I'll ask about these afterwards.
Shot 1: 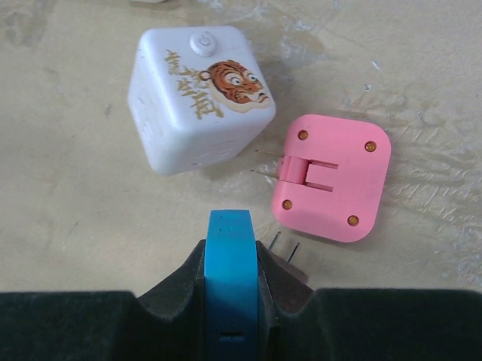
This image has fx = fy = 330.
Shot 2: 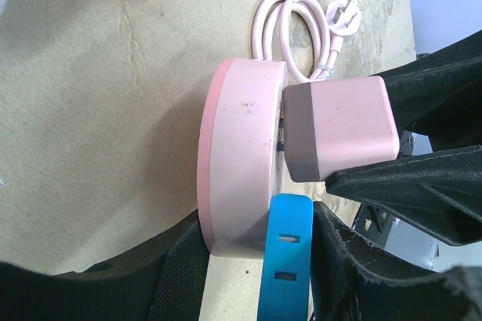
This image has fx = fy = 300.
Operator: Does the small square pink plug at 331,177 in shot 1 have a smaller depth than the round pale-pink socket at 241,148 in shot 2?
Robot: no
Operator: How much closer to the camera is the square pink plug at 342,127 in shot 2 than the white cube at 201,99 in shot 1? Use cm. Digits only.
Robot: 2.7
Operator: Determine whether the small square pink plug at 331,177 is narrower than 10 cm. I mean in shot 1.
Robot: yes
